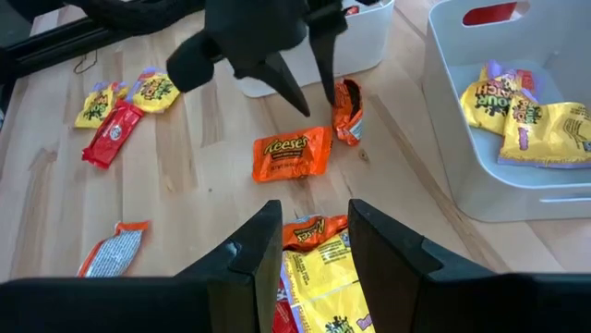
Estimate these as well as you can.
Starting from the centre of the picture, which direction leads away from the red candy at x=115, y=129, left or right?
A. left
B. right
B.
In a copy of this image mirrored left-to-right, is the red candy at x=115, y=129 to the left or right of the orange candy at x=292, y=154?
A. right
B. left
A.
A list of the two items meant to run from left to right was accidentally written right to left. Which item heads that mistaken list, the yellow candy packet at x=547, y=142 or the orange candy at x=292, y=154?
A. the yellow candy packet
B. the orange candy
A.
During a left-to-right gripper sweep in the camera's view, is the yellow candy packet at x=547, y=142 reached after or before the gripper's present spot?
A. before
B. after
B.
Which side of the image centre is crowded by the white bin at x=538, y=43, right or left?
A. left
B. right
B.
